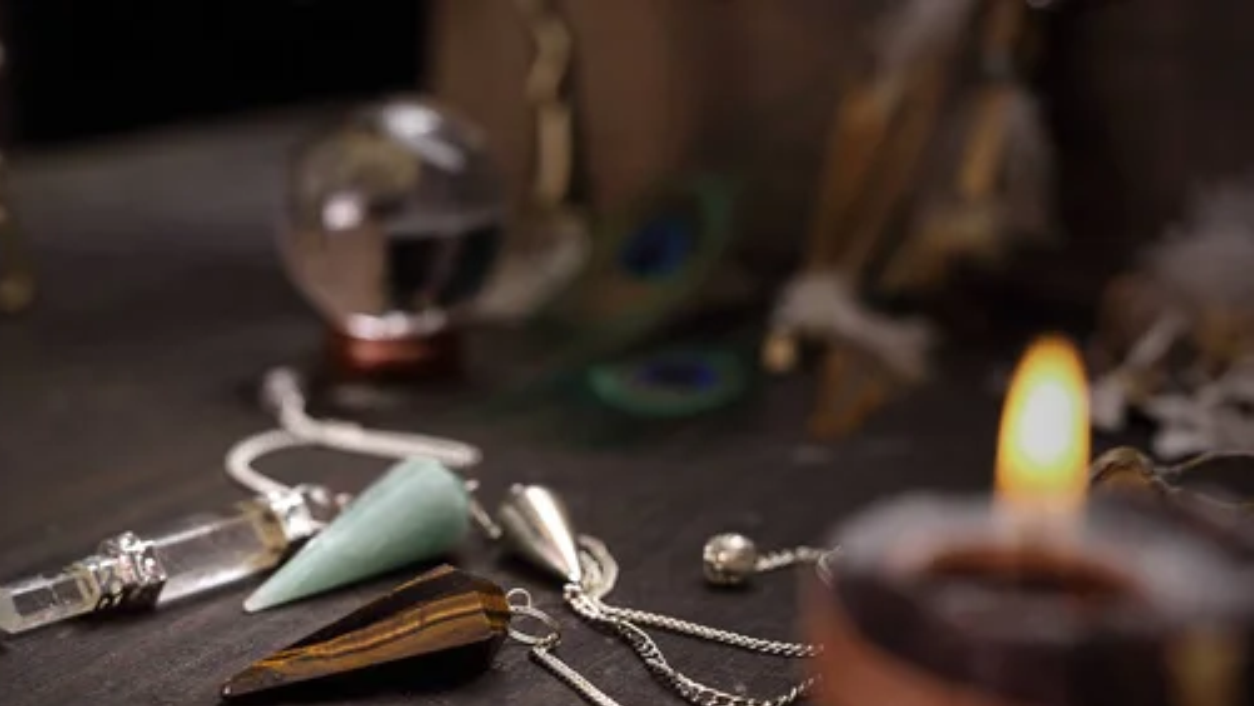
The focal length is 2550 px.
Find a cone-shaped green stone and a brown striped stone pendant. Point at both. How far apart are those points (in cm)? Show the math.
Cone-shaped green stone: pixel (376, 534), depth: about 37.2 cm
Brown striped stone pendant: pixel (391, 632), depth: about 33.5 cm
Gap in the image plane: about 1.3 cm
Depth gap = 37.2 - 33.5 = 3.7 cm
Distance = sqrt(gap in the image plane^2 + depth gap^2) = sqrt(1.3^2 + 3.7^2) = 3.9 cm
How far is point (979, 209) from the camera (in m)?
0.503
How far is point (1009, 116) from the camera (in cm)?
49.6
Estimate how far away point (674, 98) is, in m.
0.557
